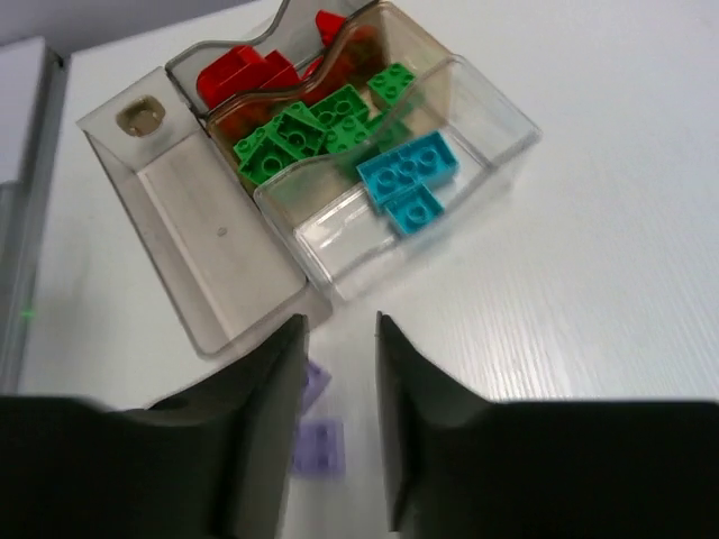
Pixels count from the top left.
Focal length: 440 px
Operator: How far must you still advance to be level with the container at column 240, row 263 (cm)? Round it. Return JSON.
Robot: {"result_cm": 14}
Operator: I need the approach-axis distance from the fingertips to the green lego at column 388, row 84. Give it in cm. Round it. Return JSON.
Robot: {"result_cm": 25}
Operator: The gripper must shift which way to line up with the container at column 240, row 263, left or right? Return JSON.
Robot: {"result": "left"}
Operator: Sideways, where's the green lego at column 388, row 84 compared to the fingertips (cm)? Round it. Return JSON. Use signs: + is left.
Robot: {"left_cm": -3}
